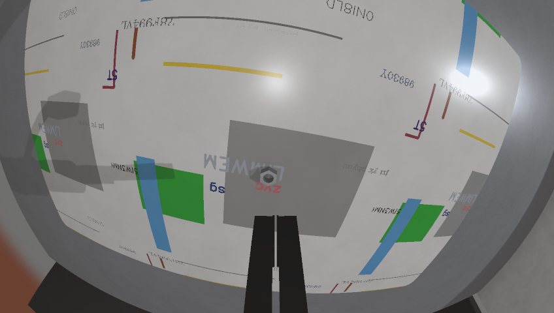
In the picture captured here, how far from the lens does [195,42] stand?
123 millimetres

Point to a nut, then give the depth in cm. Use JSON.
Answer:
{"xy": [267, 180], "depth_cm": 16.7}

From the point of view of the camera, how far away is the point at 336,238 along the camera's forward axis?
0.201 metres

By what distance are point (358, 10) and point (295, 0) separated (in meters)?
0.045

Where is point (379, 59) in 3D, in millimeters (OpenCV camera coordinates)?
(74, -71, 127)

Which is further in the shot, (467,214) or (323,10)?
(467,214)

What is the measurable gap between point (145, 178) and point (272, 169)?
0.408 feet

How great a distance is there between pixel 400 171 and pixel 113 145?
0.896 ft

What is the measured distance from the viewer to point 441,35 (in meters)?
0.113

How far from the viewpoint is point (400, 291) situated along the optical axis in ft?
0.908

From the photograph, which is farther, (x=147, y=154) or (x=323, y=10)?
(x=147, y=154)

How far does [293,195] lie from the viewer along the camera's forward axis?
6.97 inches

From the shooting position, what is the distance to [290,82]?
0.137 m

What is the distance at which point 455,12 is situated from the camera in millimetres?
100

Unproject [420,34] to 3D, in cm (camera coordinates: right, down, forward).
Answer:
(11.2, -9.5, 11.5)

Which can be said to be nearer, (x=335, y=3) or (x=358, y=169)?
(x=335, y=3)

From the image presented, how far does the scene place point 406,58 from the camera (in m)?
0.125

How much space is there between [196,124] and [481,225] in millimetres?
434
